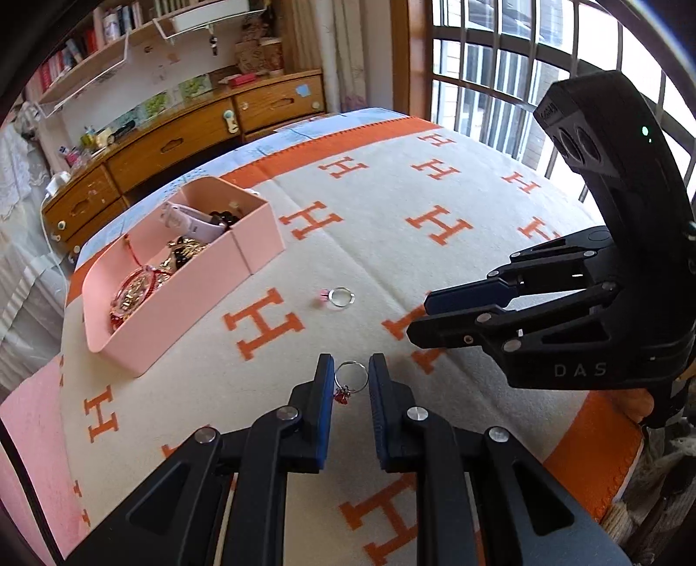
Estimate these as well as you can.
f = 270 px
farther-by the wooden dresser @ (182, 135) vs the pink two-compartment box @ (204, 288): 48.0 centimetres
est. distance the wooden dresser @ (182, 135) to the pink two-compartment box @ (204, 288): 84.5 centimetres
estimated 3D distance, the spot at pixel (528, 202) to the pink stone @ (339, 296): 25.4 centimetres
depth at the red stone @ (349, 380): 15.2 centimetres
proximity winner the spot at pixel (528, 202) vs the pink stone @ (339, 296): the pink stone @ (339, 296)
the spot at pixel (396, 252)-to-spot at pixel (426, 197) depth gap: 4.3 centimetres
farther from camera (the spot at pixel (227, 94) vs the spot at pixel (512, 371)): the spot at pixel (227, 94)
